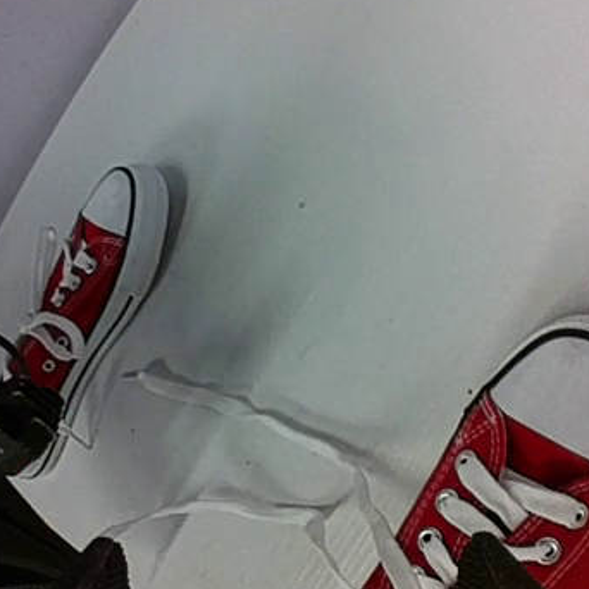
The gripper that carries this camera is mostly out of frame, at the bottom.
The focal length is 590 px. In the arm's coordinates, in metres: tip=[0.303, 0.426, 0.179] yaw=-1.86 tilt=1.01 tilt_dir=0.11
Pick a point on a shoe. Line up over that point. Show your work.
Shoe: pixel (553, 462)
Going straight down, the gripper lands at: (513, 527)
Gap right in the picture ≈ 0.025 m
Gap up in the picture ≈ 0.023 m
Picture right, in the arm's axes = (cos(yaw), sin(yaw)) = (cos(-1.86), sin(-1.86)) = (-0.285, -0.958)
Picture up, in the arm's axes = (-sin(yaw), cos(yaw)) = (0.958, -0.285)
Move = gap right * picture right + gap up * picture up = 0.025 * (-0.285, -0.958) + 0.023 * (0.958, -0.285) = (0.015, -0.031) m
Target = tip + move = (0.303, 0.426) + (0.015, -0.031) = (0.318, 0.395) m
Length of the move = sqrt(0.015^2 + (-0.031)^2) = 0.034 m
Lined up already (within 0.02 m)? 0.034 >= 0.02, so no
